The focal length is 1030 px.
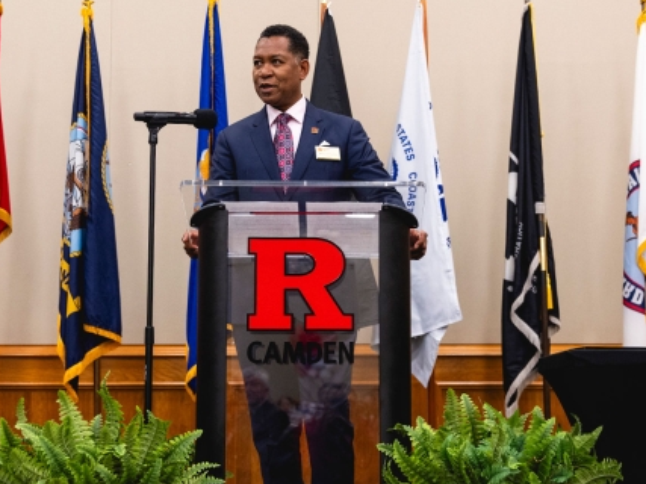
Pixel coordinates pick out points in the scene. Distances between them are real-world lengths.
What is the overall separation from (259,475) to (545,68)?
3117 mm

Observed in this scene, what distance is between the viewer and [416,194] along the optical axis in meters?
3.89

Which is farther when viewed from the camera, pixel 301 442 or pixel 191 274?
pixel 191 274

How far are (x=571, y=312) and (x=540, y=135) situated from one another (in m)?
0.87

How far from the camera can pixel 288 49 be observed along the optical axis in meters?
3.59

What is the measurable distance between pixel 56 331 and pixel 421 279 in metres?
1.70

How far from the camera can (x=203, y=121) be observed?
333 centimetres

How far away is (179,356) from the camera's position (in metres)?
4.72

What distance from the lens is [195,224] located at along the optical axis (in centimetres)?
266

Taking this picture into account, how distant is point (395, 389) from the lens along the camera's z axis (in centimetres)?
251

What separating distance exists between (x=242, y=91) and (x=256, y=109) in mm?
116

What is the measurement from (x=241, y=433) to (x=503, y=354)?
89.3 inches

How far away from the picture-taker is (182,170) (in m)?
4.88

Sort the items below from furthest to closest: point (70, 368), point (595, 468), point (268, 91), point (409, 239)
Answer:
1. point (70, 368)
2. point (268, 91)
3. point (409, 239)
4. point (595, 468)

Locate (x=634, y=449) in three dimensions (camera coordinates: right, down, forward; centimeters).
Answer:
(67, 45, 224)

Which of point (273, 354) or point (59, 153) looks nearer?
point (273, 354)

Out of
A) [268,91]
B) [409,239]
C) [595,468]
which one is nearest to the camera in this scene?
[595,468]

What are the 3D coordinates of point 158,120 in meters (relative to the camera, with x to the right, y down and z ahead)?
(-0.53, -0.39, 3.32)

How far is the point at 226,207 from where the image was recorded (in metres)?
2.53

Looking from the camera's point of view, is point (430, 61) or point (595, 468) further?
point (430, 61)

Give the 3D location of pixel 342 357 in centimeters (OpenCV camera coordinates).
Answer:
(5, 27, 246)

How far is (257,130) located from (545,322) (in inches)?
66.7

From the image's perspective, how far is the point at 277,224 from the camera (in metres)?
2.48
